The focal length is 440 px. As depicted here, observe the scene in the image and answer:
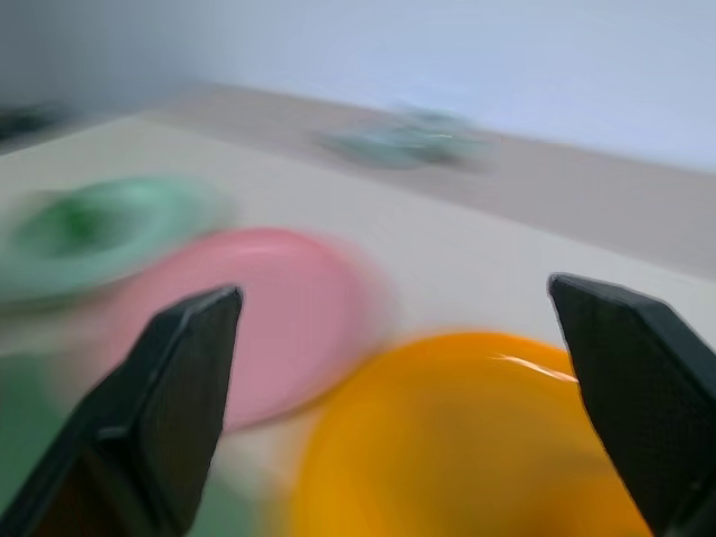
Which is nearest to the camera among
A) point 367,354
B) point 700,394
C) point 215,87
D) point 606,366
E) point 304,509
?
point 700,394

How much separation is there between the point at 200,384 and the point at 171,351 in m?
0.011

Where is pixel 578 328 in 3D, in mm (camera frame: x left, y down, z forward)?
(-46, 12, 90)

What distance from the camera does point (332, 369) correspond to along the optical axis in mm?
276

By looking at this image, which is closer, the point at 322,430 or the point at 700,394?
the point at 700,394

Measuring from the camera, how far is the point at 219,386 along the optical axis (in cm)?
8.3

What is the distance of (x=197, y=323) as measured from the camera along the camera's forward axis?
75 millimetres

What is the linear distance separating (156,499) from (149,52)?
3.308 feet

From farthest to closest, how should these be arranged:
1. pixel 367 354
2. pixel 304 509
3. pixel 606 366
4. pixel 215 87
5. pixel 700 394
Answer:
1. pixel 215 87
2. pixel 367 354
3. pixel 304 509
4. pixel 606 366
5. pixel 700 394

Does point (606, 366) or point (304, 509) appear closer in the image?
point (606, 366)

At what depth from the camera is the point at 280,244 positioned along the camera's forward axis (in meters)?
0.386

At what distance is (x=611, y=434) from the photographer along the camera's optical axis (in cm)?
7.9

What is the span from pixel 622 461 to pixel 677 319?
2.7 centimetres

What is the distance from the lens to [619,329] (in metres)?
0.075

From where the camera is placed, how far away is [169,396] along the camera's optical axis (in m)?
0.064

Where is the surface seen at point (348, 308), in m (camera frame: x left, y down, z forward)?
(0.003, 0.030, 0.325)

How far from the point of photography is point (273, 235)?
0.390 meters

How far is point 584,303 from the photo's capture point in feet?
0.283

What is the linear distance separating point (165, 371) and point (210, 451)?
0.90 inches

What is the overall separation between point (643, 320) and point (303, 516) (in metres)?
0.190

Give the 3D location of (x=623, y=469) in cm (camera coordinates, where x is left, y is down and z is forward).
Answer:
(-4.7, 3.5, 7.6)

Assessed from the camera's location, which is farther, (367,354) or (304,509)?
(367,354)

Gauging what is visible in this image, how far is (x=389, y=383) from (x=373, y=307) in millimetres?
61
